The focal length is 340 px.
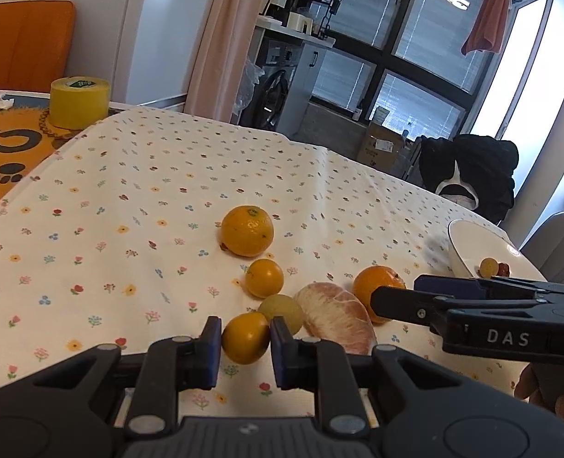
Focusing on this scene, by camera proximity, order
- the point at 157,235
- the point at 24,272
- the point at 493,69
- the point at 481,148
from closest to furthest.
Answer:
the point at 24,272 → the point at 157,235 → the point at 481,148 → the point at 493,69

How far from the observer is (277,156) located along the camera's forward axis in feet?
1.468

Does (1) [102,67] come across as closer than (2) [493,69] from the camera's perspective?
Yes

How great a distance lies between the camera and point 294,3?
2.379 metres

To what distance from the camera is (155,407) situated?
2.43 inches

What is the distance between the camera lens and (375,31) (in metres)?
2.408

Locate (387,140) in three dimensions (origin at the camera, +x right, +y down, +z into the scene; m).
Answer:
(0.796, -0.660, 2.429)

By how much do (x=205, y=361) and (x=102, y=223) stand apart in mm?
164

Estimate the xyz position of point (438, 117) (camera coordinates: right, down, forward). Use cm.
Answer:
(132.3, -93.3, 254.5)

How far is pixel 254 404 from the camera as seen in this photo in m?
0.160

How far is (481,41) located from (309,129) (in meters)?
1.620

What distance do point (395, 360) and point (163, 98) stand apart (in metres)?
1.086

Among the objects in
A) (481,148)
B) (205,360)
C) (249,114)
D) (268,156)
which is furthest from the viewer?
(249,114)

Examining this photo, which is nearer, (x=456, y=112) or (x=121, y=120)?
(x=121, y=120)

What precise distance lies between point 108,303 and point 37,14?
100.2 cm

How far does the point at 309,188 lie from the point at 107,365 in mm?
316

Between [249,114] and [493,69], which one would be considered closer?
[249,114]

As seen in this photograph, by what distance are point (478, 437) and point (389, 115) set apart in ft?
9.696

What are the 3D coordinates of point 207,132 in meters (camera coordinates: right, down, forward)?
(-0.098, -0.131, 0.441)

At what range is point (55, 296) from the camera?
164mm

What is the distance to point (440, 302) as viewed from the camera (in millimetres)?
160

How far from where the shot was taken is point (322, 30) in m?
2.397

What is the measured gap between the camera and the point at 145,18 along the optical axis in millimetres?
711
